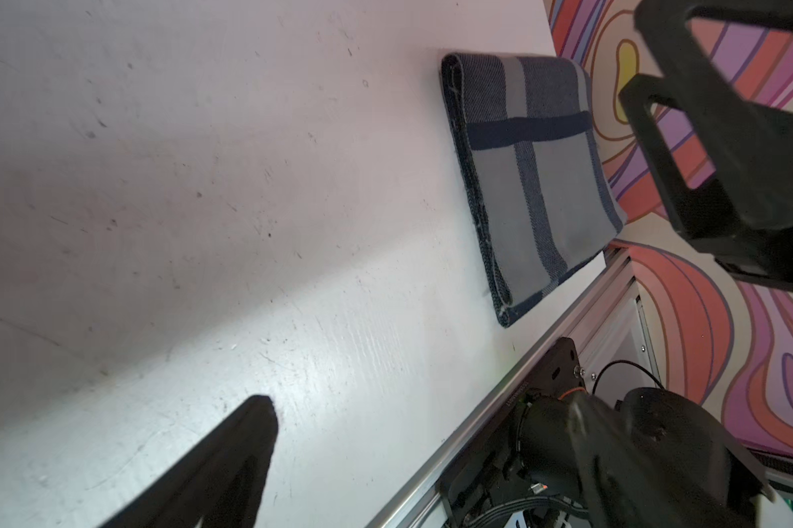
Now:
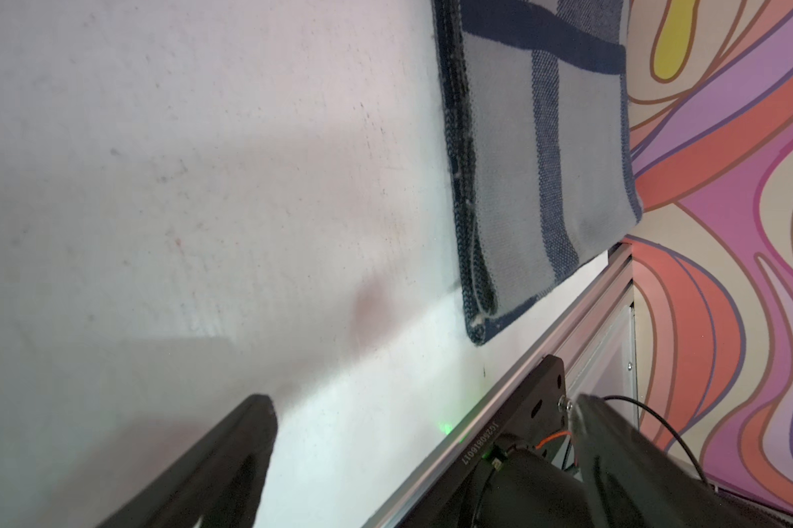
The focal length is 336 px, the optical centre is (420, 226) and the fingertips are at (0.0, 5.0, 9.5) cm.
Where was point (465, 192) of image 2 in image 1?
[485, 234]
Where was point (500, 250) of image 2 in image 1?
[509, 266]
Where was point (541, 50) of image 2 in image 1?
[520, 141]
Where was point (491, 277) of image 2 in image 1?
[506, 283]
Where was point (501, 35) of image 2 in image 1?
[493, 143]
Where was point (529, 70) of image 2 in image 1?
[513, 156]
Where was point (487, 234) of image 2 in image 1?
[501, 258]
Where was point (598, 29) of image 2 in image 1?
[560, 110]
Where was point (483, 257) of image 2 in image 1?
[500, 271]
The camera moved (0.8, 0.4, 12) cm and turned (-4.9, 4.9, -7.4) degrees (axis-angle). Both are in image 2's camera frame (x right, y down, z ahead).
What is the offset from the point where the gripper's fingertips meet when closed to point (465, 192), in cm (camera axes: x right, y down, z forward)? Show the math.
Match in image 1: (485, 234)
Lens distortion: small, but non-square pixels can throw off triangulation
Depth by eye ≈ 16.3 cm
Right of the camera ≈ 2.2 cm
Down from the camera ≈ -1.5 cm
From the fingertips = (right, down, depth) - fingertips = (2.2, -1.5, 16.3) - (0.0, 5.0, 9.5) = (2.2, -6.5, 6.8) cm
If I closed now, would that point be between the fingertips? no
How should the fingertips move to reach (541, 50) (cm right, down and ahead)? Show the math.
Match in image 1: (520, 141)
Lens distortion: small
With the camera's turn undone = (520, 141) rotated by (4.9, -4.9, 7.4) degrees = (503, 124)
Disparity in y = 124 - 50 = 74 px
Pixels from centre = 124 - 226 = -102 px
Depth = (focal length * move down - pixels from centre * move ahead) / disparity = (336 * 0.4 - (-102) * 12) / 74 = (134.4 - (-1224)) / 74 = 1358.4 / 74 = 18.4 cm
Right of the camera ≈ 6.7 cm
Down from the camera ≈ -9.1 cm
From the fingertips = (right, down, depth) - fingertips = (6.7, -9.1, 18.4) - (0.0, 5.0, 9.5) = (6.7, -14.1, 8.9) cm
If I closed now, would that point be between the fingertips? no
